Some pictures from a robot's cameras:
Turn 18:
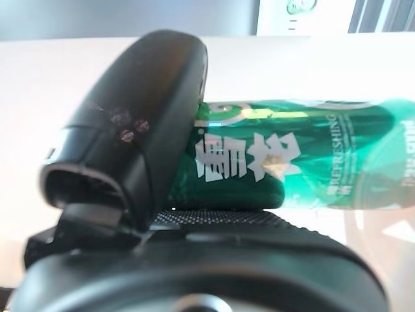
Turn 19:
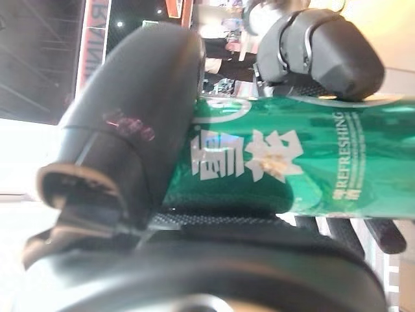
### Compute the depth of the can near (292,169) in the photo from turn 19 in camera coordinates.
Around 6.6 cm.

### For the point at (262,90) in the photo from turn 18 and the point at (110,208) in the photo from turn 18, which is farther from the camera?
I think the point at (262,90) in the photo from turn 18.

